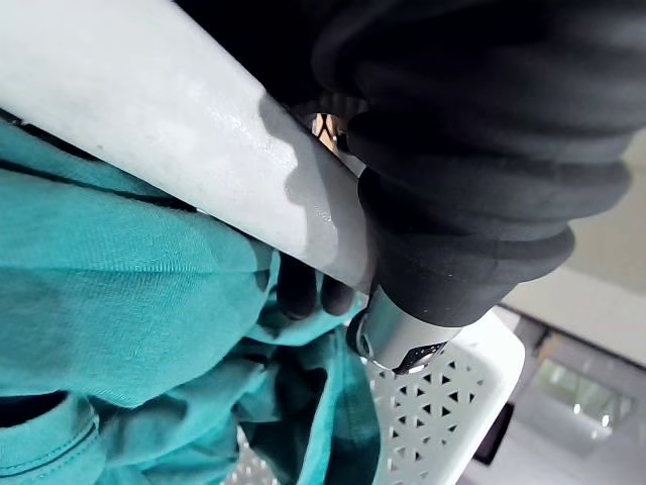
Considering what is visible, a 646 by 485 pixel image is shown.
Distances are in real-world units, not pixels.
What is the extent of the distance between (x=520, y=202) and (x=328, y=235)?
45 mm

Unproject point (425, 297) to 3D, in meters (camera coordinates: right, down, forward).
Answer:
(0.021, 0.010, 0.069)

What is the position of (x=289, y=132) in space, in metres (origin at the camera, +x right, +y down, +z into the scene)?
(-0.009, -0.027, 0.068)

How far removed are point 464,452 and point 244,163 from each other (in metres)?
0.171

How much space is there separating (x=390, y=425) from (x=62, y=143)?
0.179 meters

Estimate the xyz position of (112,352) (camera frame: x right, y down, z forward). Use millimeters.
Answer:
(-54, 24, 76)

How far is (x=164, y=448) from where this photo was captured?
0.117 meters

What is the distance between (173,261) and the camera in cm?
7.3

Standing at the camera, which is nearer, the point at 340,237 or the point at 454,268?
the point at 454,268

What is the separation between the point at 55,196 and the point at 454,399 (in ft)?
0.577

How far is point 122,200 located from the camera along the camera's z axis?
0.068 metres

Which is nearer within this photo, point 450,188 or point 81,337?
point 450,188

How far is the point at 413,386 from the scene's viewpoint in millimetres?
169

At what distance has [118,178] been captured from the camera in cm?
6.9

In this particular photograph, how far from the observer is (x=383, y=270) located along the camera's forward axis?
0.075 metres

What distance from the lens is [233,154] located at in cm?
6.5

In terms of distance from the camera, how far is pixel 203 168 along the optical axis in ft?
0.214

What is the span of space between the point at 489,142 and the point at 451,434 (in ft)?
0.524

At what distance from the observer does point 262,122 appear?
6.6 cm

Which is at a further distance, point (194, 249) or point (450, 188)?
point (194, 249)

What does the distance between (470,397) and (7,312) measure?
176 millimetres
